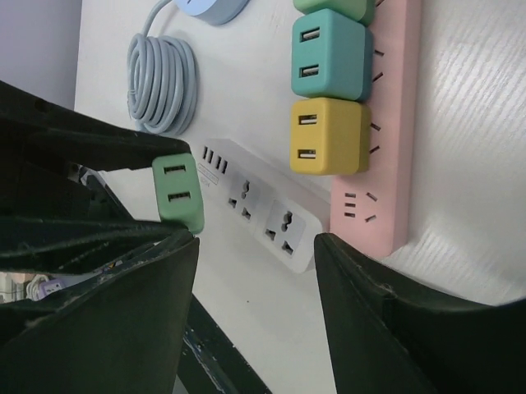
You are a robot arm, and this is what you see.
[request] Quick one: left or right to line the gripper up with the pink power strip?
[reply] right
[request] OK, so which way does the yellow USB plug need to be slid to line up with the gripper, left or right in this view?
[reply] left
[request] For reaching the pink power strip, does the yellow USB plug go up or down in the picture?
[reply] down
